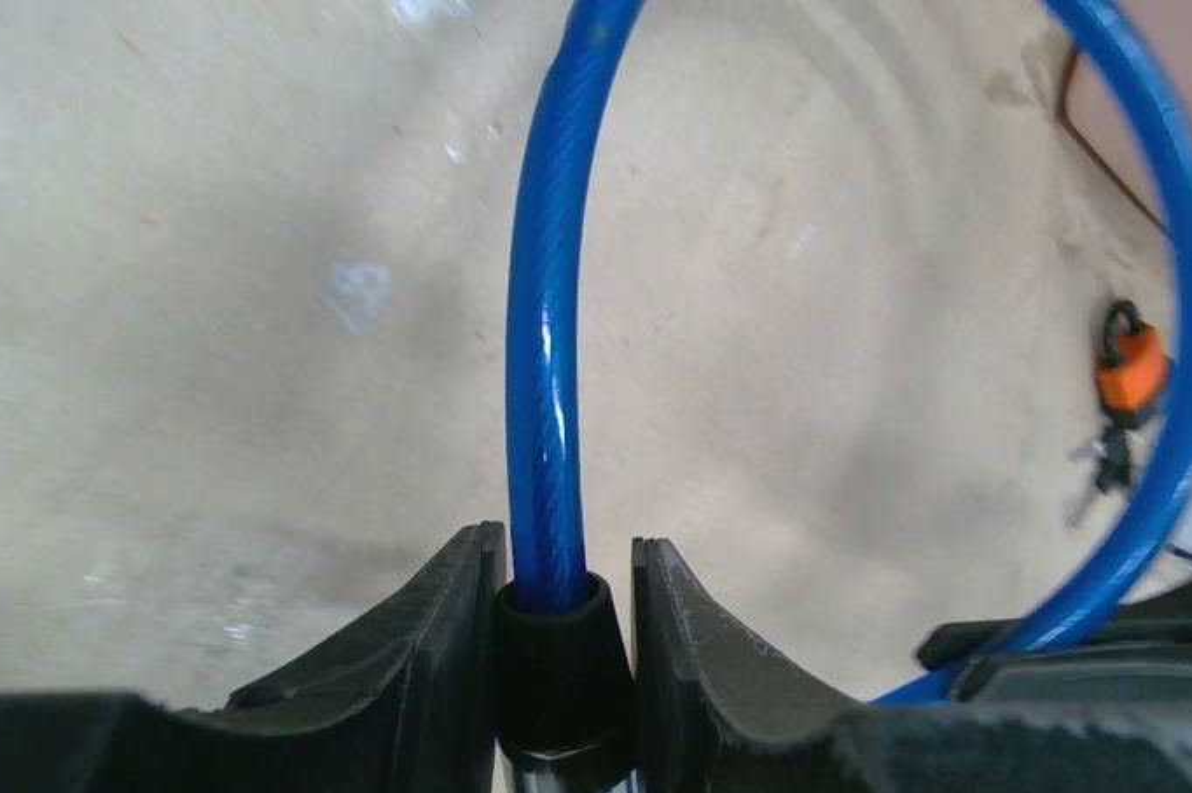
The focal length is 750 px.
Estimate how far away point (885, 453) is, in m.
0.311
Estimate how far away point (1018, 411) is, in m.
0.368
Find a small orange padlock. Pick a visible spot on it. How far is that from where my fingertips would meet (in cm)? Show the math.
Where the fingertips would meet: pixel (572, 549), depth ≈ 14.8 cm
Small orange padlock: pixel (1133, 365), depth ≈ 39.5 cm
Ahead = object depth - fingertip depth = 39.5 - 14.8 = 24.7 cm
Right of the fingertips ≈ 28.5 cm
Down from the fingertips ≈ -5.6 cm
Straight-line distance = sqrt(ahead^2 + right^2 + down^2) = sqrt(24.7^2 + 28.5^2 + (-5.6)^2) = 38.1 cm
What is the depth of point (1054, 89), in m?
0.327
